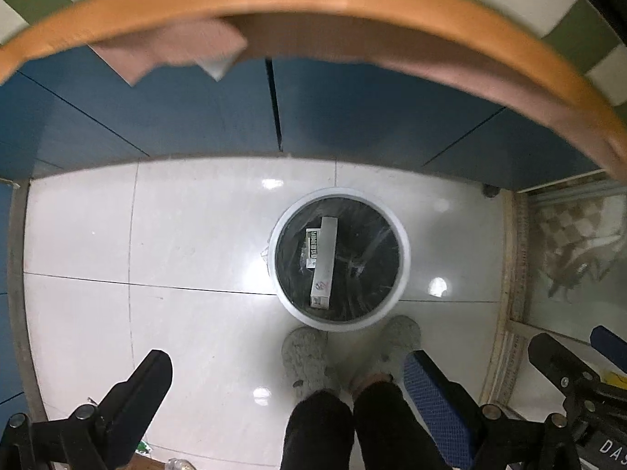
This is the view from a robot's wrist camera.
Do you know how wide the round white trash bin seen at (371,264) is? 25.0cm
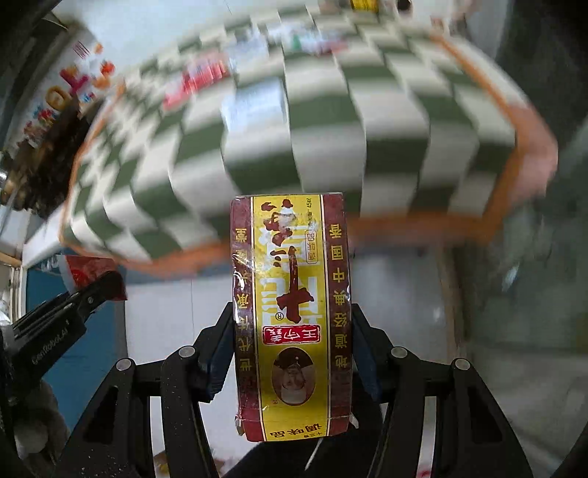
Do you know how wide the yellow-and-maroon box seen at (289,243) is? 5.6cm
